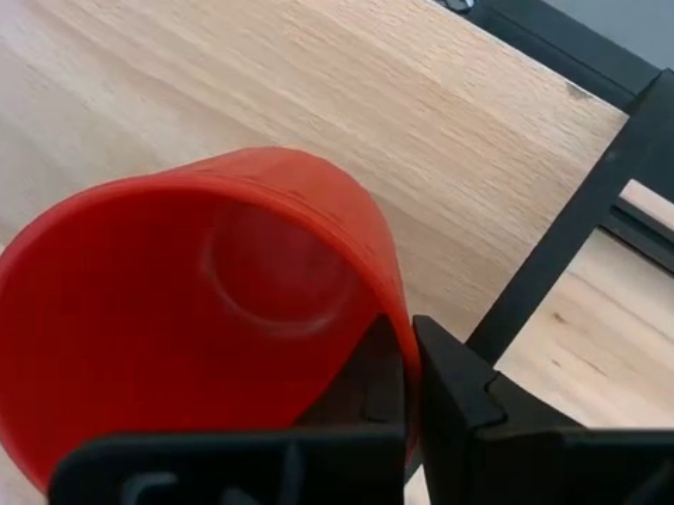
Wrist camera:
The depth of point (139, 309) is 13.7 centimeters.
Seen from the camera, point (56, 87) lies at a depth of 22.7 centimeters.
Point (49, 163) lies at roughly 22.4 centimeters from the camera.
